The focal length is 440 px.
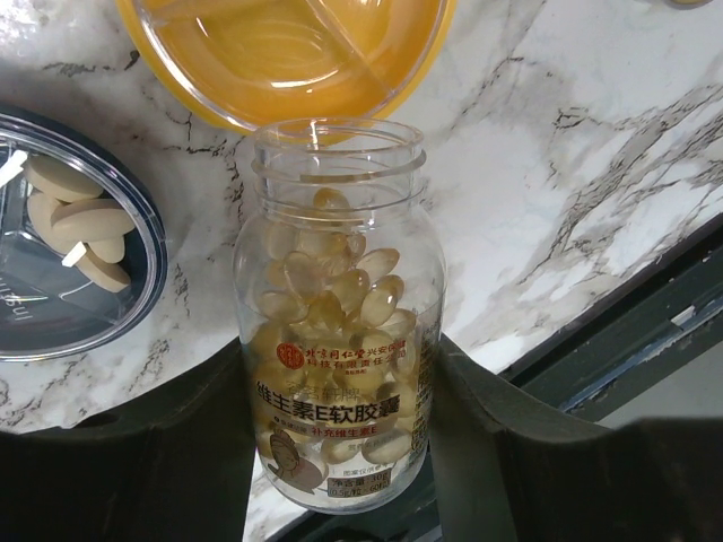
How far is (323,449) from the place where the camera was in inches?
3.97

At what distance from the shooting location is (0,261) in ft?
0.37

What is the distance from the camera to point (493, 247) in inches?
7.46

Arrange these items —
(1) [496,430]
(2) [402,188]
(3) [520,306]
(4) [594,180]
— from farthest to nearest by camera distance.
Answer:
(3) [520,306] → (4) [594,180] → (2) [402,188] → (1) [496,430]

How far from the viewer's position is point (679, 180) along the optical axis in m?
0.20

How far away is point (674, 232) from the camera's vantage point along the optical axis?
22.5 cm

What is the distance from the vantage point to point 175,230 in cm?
13.8

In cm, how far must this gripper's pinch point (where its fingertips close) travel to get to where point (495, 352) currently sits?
12.8

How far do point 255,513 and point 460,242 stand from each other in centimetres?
22.1

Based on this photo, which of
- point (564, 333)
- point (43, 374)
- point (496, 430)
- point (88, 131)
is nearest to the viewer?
point (496, 430)

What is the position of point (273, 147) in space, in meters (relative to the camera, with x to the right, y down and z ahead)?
(-0.018, -0.025, 0.086)

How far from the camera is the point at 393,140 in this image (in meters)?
0.10

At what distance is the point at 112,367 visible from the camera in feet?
0.54

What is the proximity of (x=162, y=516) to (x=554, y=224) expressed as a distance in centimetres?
17.9

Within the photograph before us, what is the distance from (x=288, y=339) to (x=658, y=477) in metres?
0.07

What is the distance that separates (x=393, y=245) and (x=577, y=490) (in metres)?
0.06

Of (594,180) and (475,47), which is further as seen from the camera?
(594,180)

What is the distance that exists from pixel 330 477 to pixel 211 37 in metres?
0.10

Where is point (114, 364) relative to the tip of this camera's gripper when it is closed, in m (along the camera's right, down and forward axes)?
(-0.087, 0.014, 0.016)

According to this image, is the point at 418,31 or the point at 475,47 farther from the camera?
the point at 475,47

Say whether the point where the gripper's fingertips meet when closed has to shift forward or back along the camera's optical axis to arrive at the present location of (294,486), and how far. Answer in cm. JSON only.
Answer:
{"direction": "back", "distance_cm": 4.1}

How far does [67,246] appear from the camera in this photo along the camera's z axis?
117mm

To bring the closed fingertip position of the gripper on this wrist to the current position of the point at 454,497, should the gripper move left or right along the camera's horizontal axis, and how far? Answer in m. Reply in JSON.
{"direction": "right", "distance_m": 0.026}

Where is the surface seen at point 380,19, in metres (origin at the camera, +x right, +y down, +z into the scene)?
(0.004, -0.064, 0.109)

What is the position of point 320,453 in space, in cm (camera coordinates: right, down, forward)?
(-1.0, 4.1, 10.1)

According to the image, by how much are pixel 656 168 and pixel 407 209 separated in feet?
0.51

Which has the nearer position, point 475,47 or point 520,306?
point 475,47
